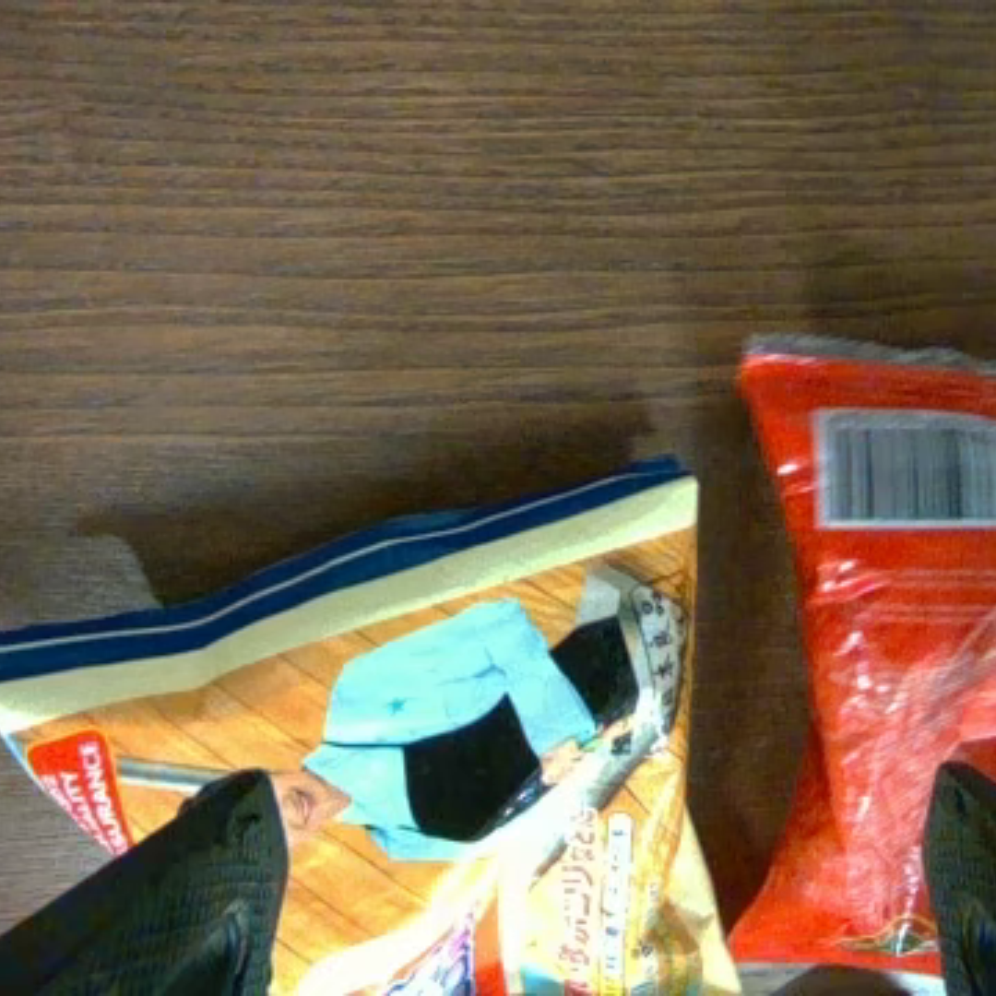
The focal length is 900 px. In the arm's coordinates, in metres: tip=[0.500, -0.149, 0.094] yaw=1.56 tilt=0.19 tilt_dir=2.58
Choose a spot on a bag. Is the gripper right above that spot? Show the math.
Bag: pixel (438, 668)
Where the gripper would land: (567, 570)
Offset right in the picture: about -0.023 m
Offset up in the picture: about -0.016 m
Picture right, in the arm's axes = (cos(yaw), sin(yaw)) = (cos(1.56), sin(1.56)) = (0.011, 1.000)
Picture up, in the arm's axes = (-sin(yaw), cos(yaw)) = (-1.000, 0.011)
Move = offset right * picture right + offset up * picture up = -0.023 * (0.011, 1.000) + (-0.016) * (-1.000, 0.011) = (0.016, -0.023) m
Goal = tip + move = (0.500, -0.149) + (0.016, -0.023) = (0.516, -0.172) m
Length of the move = sqrt(0.016^2 + (-0.023)^2) = 0.028 m
Lined up (within 0.02 m)? 0.028 >= 0.02, so no
